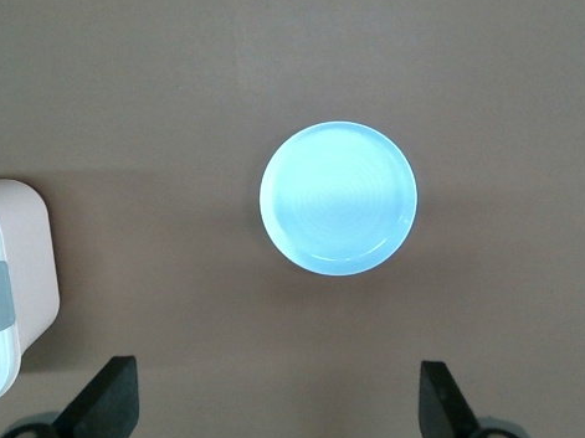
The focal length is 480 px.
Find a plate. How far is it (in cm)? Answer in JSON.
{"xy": [338, 191], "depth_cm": 58.1}
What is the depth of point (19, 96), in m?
0.565
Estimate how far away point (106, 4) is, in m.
0.547
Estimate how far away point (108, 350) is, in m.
0.620
